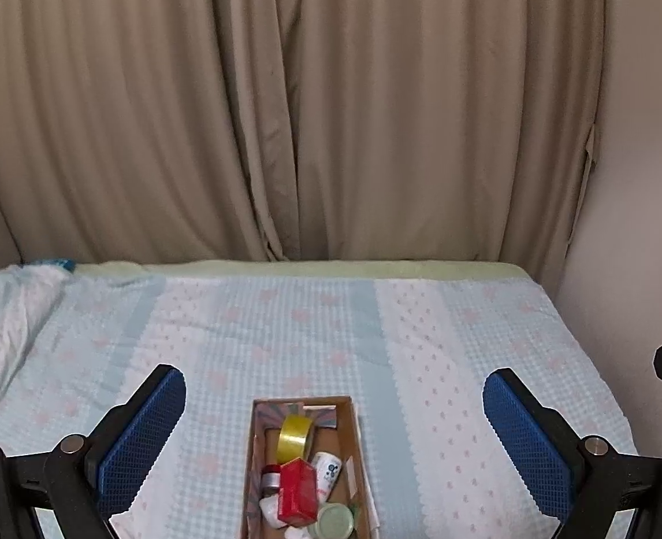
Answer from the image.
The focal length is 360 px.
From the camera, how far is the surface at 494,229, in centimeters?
Approx. 101.3cm
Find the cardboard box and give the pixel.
358,491
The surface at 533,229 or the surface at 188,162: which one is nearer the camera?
The surface at 188,162
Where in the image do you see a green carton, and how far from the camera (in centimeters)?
Not in the image
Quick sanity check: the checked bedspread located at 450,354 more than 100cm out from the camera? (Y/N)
N
